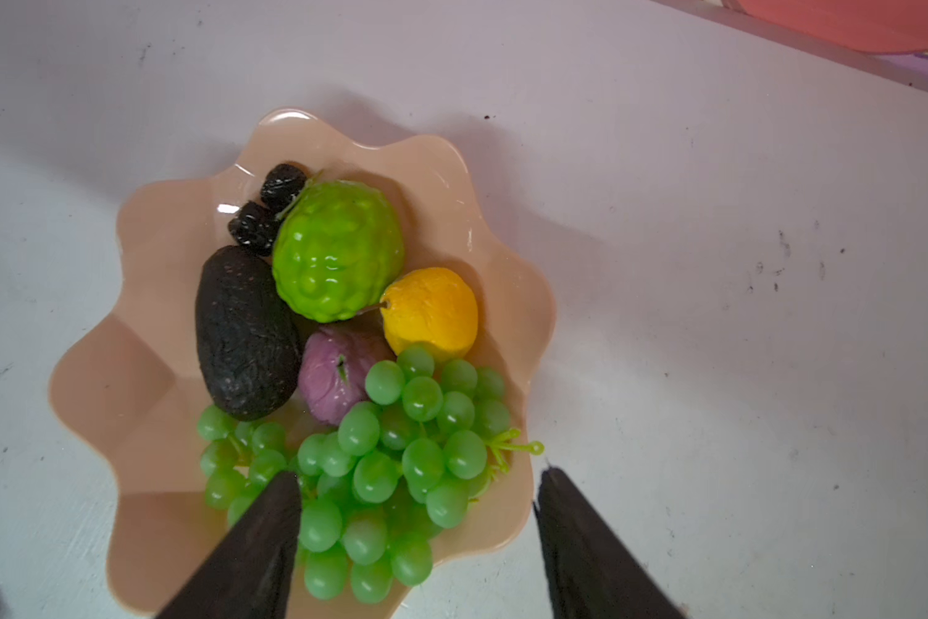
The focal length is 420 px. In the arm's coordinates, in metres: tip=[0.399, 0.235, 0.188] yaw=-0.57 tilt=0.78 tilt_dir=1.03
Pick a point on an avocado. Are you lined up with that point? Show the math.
Avocado: pixel (246, 332)
Where the gripper would land if lowered straight down: (423, 448)
Error right in the image ≈ -0.093 m
Error up in the image ≈ 0.050 m
Image right, in the arm's axes = (cos(yaw), sin(yaw)) = (cos(-0.57), sin(-0.57)) = (0.842, -0.540)
Image up, in the arm's axes = (-sin(yaw), cos(yaw)) = (0.540, 0.842)
Move = error right × image right + error up × image up = -0.093 × (0.842, -0.540) + 0.050 × (0.540, 0.842) = (-0.051, 0.092) m
New position = tip + move = (0.399, 0.235) + (-0.051, 0.092) = (0.348, 0.327) m
Distance to move = √((-0.051)² + 0.092²) = 0.105 m
Lined up (within 0.02 m)? 0.105 ≥ 0.02, so no
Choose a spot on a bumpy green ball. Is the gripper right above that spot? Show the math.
Bumpy green ball: pixel (341, 248)
Where the gripper would land if lowered straight down: (423, 448)
Error right in the image ≈ -0.040 m
Error up in the image ≈ 0.085 m
Image right, in the arm's axes = (cos(yaw), sin(yaw)) = (cos(-0.57), sin(-0.57)) = (0.842, -0.540)
Image up, in the arm's axes = (-sin(yaw), cos(yaw)) = (0.540, 0.842)
Move = error right × image right + error up × image up = -0.040 × (0.842, -0.540) + 0.085 × (0.540, 0.842) = (0.012, 0.093) m
New position = tip + move = (0.399, 0.235) + (0.012, 0.093) = (0.411, 0.328) m
Distance to move = √(0.012² + 0.093²) = 0.094 m
Lined up (within 0.02 m)? 0.094 ≥ 0.02, so no
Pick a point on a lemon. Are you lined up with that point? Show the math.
Lemon: pixel (431, 309)
Where the gripper would land if lowered straight down: (423, 448)
Error right in the image ≈ 0.004 m
Error up in the image ≈ 0.058 m
Image right, in the arm's axes = (cos(yaw), sin(yaw)) = (cos(-0.57), sin(-0.57)) = (0.842, -0.540)
Image up, in the arm's axes = (-sin(yaw), cos(yaw)) = (0.540, 0.842)
Move = error right × image right + error up × image up = 0.004 × (0.842, -0.540) + 0.058 × (0.540, 0.842) = (0.035, 0.047) m
New position = tip + move = (0.399, 0.235) + (0.035, 0.047) = (0.434, 0.282) m
Distance to move = √(0.035² + 0.047²) = 0.059 m
Lined up (within 0.02 m)? 0.059 ≥ 0.02, so no
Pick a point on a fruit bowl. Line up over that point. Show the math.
Fruit bowl: pixel (127, 382)
Where the gripper would land if lowered straight down: (423, 448)
Error right in the image ≈ -0.162 m
Error up in the image ≈ 0.028 m
Image right, in the arm's axes = (cos(yaw), sin(yaw)) = (cos(-0.57), sin(-0.57)) = (0.842, -0.540)
Image up, in the arm's axes = (-sin(yaw), cos(yaw)) = (0.540, 0.842)
Move = error right × image right + error up × image up = -0.162 × (0.842, -0.540) + 0.028 × (0.540, 0.842) = (-0.121, 0.111) m
New position = tip + move = (0.399, 0.235) + (-0.121, 0.111) = (0.278, 0.346) m
Distance to move = √((-0.121)² + 0.111²) = 0.164 m
Lined up already (within 0.02 m)? 0.164 ≥ 0.02, so no
